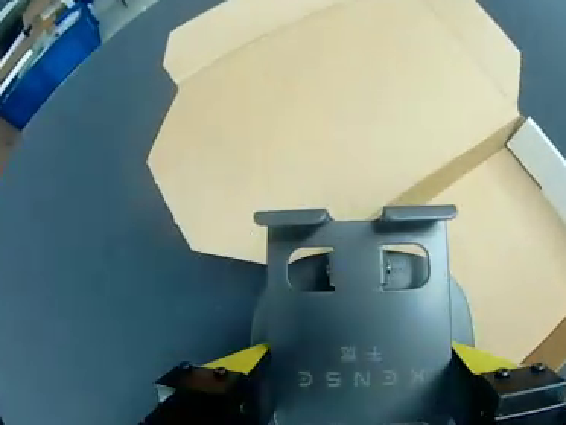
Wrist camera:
the open box seen at <347, 116> z distance from camera ... 7.2 in
3D dist point <180, 326> to the open box seen at <347, 116> ... 7.3 in
camera-to-point <382, 256> distance ... 4.0 in
point <550, 185> distance to camera ... 7.0 in
